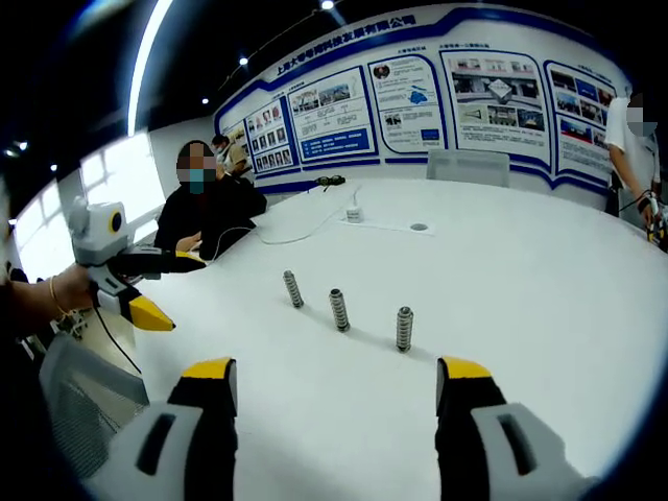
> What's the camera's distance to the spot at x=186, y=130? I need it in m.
roughly 3.235 metres
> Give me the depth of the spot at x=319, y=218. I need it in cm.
roughly 65.3 centimetres
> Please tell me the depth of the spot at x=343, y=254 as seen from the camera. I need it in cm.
roughly 43.4 centimetres
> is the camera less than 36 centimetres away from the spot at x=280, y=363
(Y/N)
Y
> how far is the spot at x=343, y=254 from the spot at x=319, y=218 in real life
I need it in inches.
roughly 10.0 inches
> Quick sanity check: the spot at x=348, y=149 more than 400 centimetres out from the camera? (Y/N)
N
